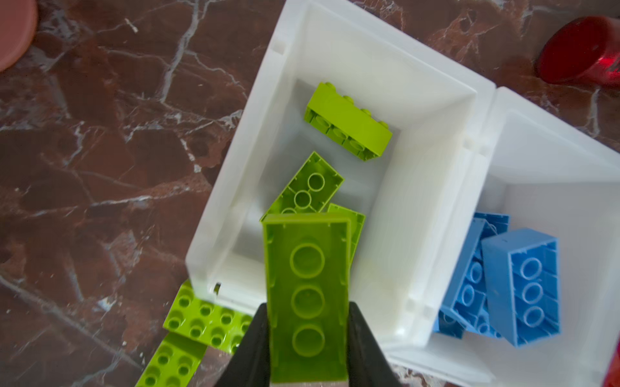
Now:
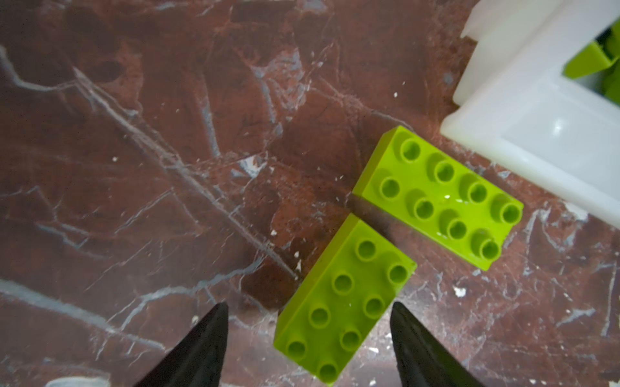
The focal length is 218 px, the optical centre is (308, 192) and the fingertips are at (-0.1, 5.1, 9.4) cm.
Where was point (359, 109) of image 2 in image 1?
[175, 261]
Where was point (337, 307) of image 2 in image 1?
out of view
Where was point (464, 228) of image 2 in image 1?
[220, 339]
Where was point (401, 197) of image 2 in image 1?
[186, 325]
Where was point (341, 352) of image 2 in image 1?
out of view
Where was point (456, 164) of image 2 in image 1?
[211, 306]
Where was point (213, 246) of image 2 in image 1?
[82, 358]
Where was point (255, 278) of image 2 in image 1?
[113, 374]
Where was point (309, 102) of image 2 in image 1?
[142, 260]
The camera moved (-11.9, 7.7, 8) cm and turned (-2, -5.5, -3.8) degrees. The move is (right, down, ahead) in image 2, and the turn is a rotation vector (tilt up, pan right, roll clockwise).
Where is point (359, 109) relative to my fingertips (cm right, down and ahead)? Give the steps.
Match in image 1: (175, 261)
Lens distortion: small
Without the rotation = (175, 261) rotated by (2, 5.5, 3.8) degrees = (200, 242)
Disparity in x = 200 - 359 = -159 px
Pixels from centre = 200 - 308 = -108 px
Depth = (focal length * move right - pixels from centre * move ahead) / disparity = (218 * (-11.9) - (-108) * 8) / (-159) = (-2594.2 - (-864)) / (-159) = -1730.2 / (-159) = 10.9 cm
Right of the camera ≈ 2.5 cm
Down from the camera ≈ -3.9 cm
Offset = (right, down, depth) - fingertips = (2.5, -3.9, 10.9) - (-0.1, 5.1, 9.4) = (2.6, -9.0, 1.5) cm
Between the fingers? no
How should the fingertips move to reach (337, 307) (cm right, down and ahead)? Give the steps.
Match in image 1: out of view, so can't triangulate
Depth by eye ≈ 9.2 cm
Right of the camera ≈ 1.2 cm
Down from the camera ≈ 4.6 cm
Offset = (right, down, depth) - fingertips = (1.2, 4.6, 9.2) - (-0.1, 5.1, 9.4) = (1.3, -0.5, -0.2) cm
Between the fingers? yes
